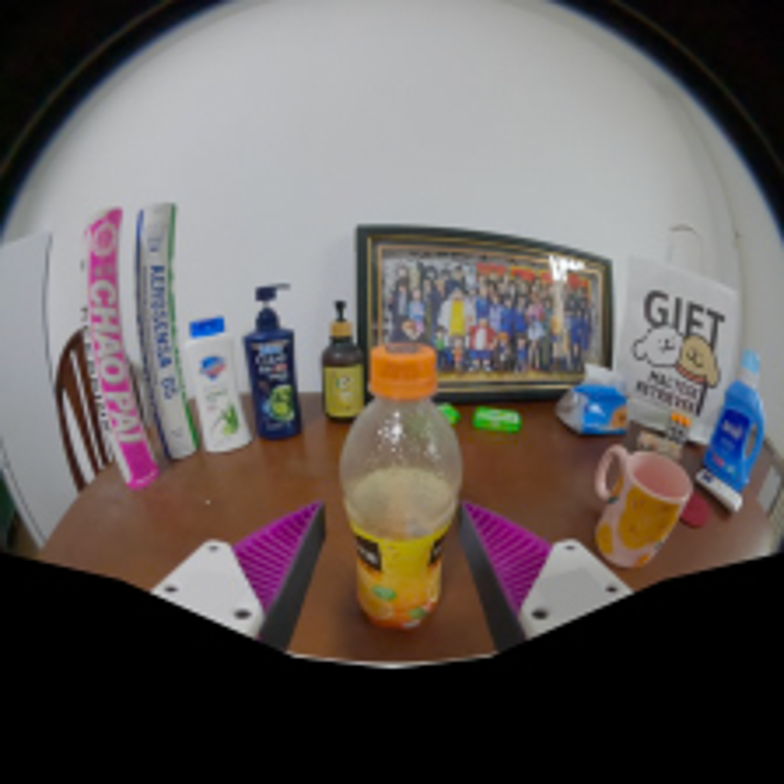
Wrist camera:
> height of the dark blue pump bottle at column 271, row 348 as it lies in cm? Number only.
18.1
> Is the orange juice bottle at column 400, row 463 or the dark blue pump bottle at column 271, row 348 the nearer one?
orange juice bottle
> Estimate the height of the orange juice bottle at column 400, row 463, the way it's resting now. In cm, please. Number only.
21.2
